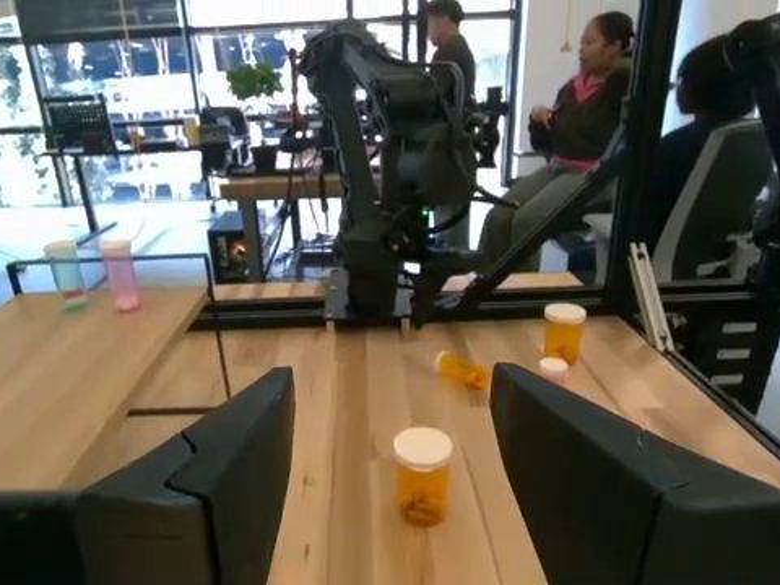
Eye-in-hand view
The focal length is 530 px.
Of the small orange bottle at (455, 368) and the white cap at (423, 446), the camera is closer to the white cap.
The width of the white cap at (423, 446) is 4.5cm.
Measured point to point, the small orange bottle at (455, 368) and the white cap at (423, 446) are 23.8cm apart.
